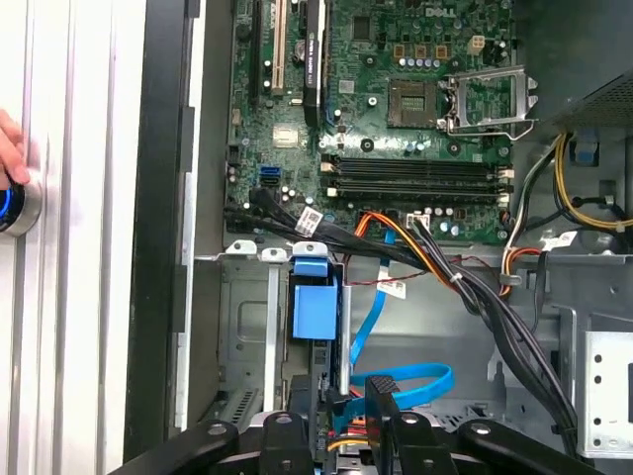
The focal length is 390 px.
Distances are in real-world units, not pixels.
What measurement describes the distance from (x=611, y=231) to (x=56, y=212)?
1.522 feet

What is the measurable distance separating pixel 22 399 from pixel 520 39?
1.804ft

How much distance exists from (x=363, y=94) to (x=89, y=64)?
25.8cm

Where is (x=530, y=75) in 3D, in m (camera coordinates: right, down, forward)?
(0.180, -0.138, 0.323)

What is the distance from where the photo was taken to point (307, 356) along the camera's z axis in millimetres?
201

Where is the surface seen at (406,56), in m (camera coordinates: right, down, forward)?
(0.080, -0.161, 0.339)

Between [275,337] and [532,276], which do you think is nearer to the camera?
[275,337]

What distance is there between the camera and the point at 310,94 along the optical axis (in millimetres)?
273

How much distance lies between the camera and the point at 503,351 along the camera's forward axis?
9.29 inches

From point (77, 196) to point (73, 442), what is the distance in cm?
22.4

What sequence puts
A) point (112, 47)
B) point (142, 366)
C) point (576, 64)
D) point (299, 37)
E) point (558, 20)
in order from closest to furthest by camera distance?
point (142, 366) < point (576, 64) < point (558, 20) < point (299, 37) < point (112, 47)

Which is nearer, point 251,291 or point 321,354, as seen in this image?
point 321,354

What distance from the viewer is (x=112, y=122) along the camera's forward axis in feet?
1.189

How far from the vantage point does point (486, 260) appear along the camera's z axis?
341mm

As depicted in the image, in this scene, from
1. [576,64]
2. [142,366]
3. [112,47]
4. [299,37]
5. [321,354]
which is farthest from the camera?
[112,47]

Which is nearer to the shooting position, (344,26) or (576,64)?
(576,64)

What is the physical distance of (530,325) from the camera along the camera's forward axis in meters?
0.276

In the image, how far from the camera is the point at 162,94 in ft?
0.597

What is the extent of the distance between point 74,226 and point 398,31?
34.1 centimetres

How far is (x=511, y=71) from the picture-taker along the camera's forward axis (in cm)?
32.0

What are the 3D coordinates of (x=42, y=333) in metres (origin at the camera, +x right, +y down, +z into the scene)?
(-0.249, 0.084, 0.355)

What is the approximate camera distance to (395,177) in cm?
33.2

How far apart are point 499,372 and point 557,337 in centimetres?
8.5
